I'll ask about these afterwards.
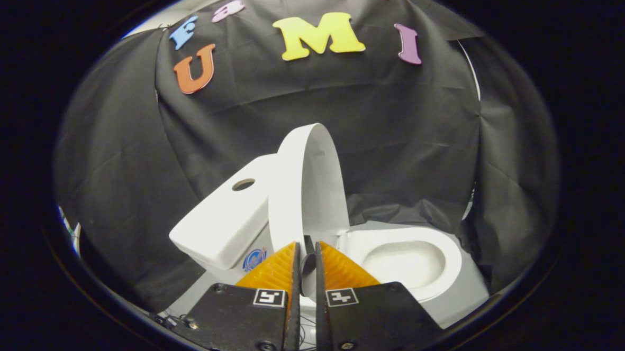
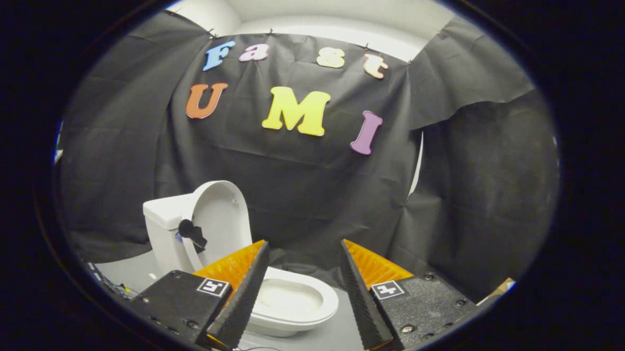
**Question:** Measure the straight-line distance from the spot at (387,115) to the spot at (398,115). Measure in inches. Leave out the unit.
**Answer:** 2.8

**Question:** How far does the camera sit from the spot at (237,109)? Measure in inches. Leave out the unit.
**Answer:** 37.8

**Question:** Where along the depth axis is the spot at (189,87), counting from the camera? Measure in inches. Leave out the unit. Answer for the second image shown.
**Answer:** 34.1

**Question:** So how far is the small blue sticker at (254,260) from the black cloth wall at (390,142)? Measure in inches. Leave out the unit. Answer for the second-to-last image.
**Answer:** 34.9

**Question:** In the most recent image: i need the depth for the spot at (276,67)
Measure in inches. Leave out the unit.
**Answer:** 36.3

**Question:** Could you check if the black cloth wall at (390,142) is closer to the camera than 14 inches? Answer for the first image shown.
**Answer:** no

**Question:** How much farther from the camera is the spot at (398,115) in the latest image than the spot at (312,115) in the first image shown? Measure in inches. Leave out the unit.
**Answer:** 6.4

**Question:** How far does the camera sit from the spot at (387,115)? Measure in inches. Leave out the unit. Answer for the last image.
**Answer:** 38.2

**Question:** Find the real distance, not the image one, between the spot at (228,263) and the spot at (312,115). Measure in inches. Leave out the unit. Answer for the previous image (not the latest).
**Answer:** 31.3

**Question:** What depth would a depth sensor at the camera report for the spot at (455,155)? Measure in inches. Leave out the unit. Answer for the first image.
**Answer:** 28.6

